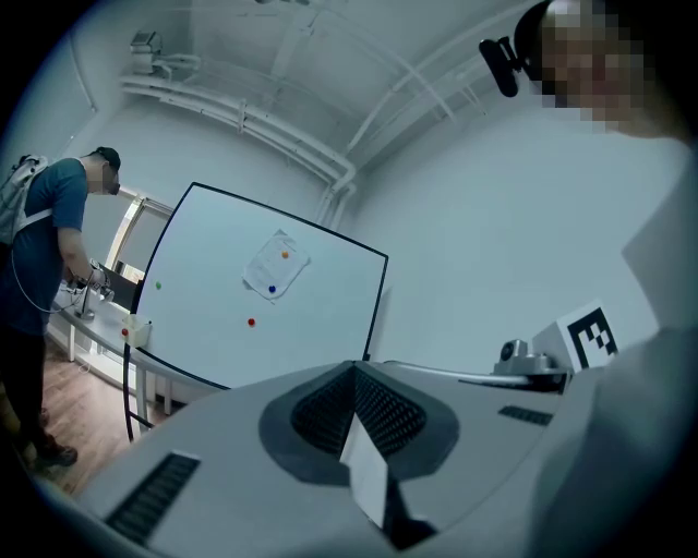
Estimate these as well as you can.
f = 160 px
> How far off is the spot at (365,239) from whoever took this picture?
approximately 1.658m
> Do you think the spot at (470,203) or the spot at (226,376) is closer to the camera?
the spot at (226,376)
> I'm trying to figure out how much farther back the spot at (382,141) is than the spot at (243,186). Any idea?
approximately 0.248m
> From the camera, how far is the spot at (302,353)?
approximately 0.706m
> Give the 3D distance separating the spot at (243,186) and the spot at (480,341).
approximately 2.187m
> Depth of the spot at (480,341) from the viewer?
approximately 0.580m
> how far the spot at (382,141) from the spot at (470,203)
approximately 1.488m
